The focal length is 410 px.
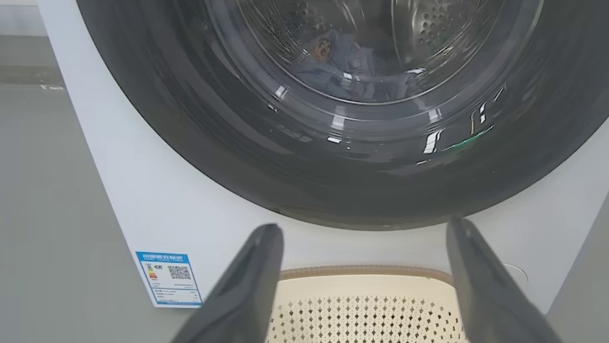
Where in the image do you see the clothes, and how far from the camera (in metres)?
(351,71), 0.419 metres

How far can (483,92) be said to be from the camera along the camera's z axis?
381mm

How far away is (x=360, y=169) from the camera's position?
406 millimetres

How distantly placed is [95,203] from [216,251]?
0.393m

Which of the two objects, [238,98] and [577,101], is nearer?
[577,101]

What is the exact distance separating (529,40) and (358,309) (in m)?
0.370

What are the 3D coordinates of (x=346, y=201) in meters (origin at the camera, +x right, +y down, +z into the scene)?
(0.043, 0.031, 0.416)

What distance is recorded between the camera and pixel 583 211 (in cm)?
43.4

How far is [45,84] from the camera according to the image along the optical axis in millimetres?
1154

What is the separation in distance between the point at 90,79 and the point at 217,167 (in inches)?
5.67

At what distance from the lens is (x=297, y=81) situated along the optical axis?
419 millimetres

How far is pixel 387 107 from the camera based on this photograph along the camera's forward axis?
0.419m

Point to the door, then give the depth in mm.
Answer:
[132,76], 375 mm

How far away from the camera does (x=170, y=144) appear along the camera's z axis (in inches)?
16.19

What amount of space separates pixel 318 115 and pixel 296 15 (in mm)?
99

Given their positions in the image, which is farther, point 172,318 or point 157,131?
point 172,318

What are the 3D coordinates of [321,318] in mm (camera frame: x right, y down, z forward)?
(23, 185, 527)

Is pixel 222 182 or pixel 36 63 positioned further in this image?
pixel 36 63

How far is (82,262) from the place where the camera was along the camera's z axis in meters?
0.718
